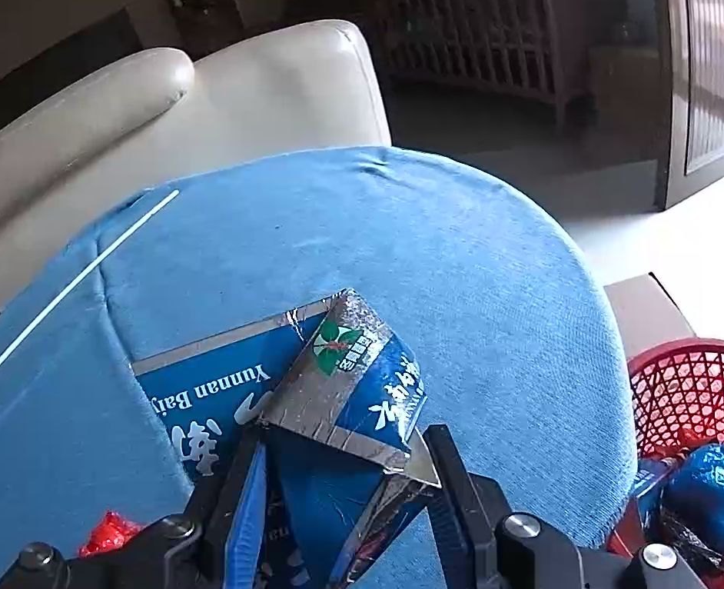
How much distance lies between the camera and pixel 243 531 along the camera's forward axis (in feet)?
0.257

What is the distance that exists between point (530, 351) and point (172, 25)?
4827 mm

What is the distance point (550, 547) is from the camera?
0.231ft

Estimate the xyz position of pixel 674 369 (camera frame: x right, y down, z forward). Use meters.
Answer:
(0.282, 0.063, 0.354)

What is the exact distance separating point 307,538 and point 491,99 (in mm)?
2595

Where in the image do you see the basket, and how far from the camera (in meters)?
(720, 397), 0.346 meters

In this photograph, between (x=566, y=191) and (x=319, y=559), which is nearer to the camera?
(x=319, y=559)

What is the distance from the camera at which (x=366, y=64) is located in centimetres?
91.9

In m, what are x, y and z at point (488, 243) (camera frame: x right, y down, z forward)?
(0.120, -0.049, 0.438)

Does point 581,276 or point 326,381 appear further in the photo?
point 581,276

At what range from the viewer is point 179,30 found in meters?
3.889

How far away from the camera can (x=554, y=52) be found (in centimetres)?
157.4

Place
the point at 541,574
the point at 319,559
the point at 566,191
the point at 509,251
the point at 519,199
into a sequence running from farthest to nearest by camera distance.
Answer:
the point at 566,191 > the point at 519,199 > the point at 509,251 > the point at 319,559 > the point at 541,574

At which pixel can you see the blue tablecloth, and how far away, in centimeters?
(420,251), 45.2 centimeters

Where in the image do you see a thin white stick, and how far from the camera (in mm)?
(50, 307), 589 mm

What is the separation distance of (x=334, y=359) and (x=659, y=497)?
1.136 ft

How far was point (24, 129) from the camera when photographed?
61.6cm

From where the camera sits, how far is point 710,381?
0.347m

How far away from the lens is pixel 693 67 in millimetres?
1058

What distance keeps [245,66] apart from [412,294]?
2.077 ft
